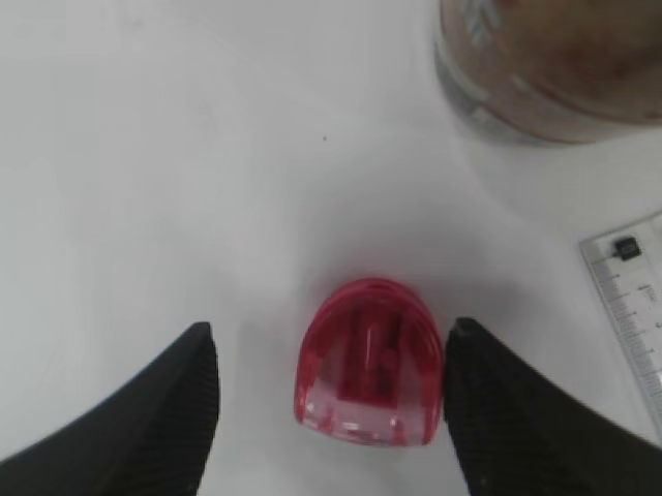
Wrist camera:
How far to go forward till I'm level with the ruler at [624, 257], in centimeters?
1.4 centimeters
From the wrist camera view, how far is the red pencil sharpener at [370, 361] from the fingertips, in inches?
0.5 inches
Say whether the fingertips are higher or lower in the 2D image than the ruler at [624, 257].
Lower
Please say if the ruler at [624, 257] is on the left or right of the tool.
Right
